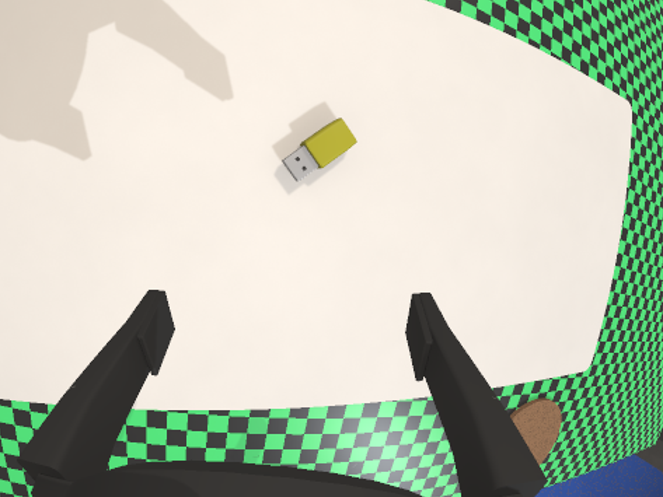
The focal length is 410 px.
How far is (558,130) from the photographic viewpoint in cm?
24.3

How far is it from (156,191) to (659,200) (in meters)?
0.409

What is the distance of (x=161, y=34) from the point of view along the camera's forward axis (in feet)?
0.528

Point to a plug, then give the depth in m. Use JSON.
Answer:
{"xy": [320, 149], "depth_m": 0.184}

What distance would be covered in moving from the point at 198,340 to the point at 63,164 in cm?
10.6

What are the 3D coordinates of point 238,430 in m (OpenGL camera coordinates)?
(-0.051, -0.099, -0.206)

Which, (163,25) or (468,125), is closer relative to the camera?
(163,25)

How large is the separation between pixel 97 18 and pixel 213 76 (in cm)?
6.5

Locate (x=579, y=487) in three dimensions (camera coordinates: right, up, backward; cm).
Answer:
(134.2, -127.0, -168.2)

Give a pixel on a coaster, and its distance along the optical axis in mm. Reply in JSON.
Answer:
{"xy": [538, 426], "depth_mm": 285}

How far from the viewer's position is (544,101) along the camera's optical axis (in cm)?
23.6

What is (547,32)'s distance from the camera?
230mm

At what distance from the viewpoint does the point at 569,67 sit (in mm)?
240

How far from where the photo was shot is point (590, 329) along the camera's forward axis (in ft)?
0.952

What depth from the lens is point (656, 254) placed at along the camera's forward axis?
0.315 meters

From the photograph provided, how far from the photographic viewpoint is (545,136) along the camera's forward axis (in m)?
0.240

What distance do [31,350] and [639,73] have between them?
478 mm
